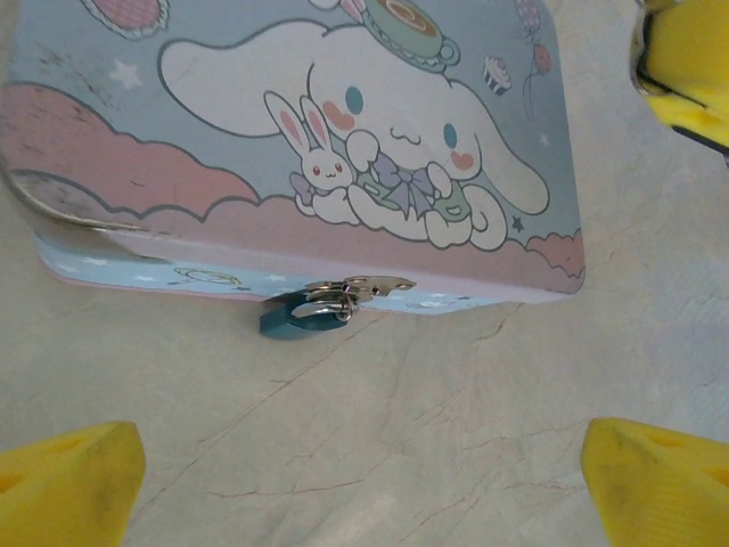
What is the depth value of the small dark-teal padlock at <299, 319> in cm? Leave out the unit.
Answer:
14.7
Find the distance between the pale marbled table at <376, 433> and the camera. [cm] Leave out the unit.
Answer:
18.9
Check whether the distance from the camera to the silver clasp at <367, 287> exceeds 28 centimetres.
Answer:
No
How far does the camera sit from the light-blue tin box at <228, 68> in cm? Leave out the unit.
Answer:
10.1
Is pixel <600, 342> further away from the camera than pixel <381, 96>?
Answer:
Yes
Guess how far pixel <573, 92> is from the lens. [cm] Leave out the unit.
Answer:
34.3
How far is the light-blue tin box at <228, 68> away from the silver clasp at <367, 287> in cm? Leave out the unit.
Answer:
6.8
